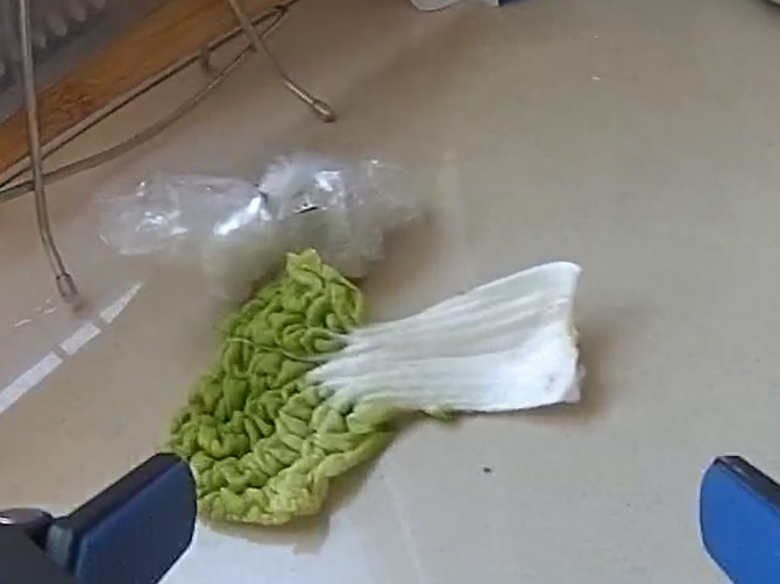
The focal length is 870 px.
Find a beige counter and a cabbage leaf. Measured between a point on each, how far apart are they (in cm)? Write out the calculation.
Beige counter: at (751, 201), depth ≈ 31.8 cm
Cabbage leaf: at (344, 387), depth ≈ 26.3 cm
Difference in the image plane ≈ 15.9 cm
Depth difference = 31.8 - 26.3 = 5.5 cm
Total distance = sqrt(difference in the image plane^2 + depth difference^2) = sqrt(15.9^2 + 5.5^2) = 16.8 cm
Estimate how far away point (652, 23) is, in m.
0.43
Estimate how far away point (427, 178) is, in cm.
35.7
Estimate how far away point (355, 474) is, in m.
0.25
